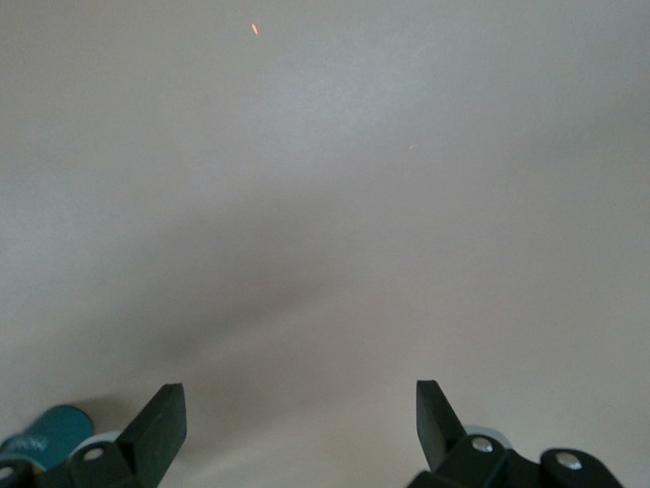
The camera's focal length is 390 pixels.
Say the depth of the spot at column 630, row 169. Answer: Around 51.2cm.
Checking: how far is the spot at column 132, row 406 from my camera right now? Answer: The depth is 54.3cm.
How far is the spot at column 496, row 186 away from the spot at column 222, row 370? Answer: Close to 44.0cm.
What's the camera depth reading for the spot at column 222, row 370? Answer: It's about 54.0cm away.
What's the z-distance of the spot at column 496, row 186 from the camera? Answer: Depth: 50.5cm.
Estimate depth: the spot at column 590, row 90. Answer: I'd estimate 48.4cm.
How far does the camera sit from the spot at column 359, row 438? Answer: I'd say 58.1cm.
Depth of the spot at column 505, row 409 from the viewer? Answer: Roughly 58.8cm from the viewpoint.
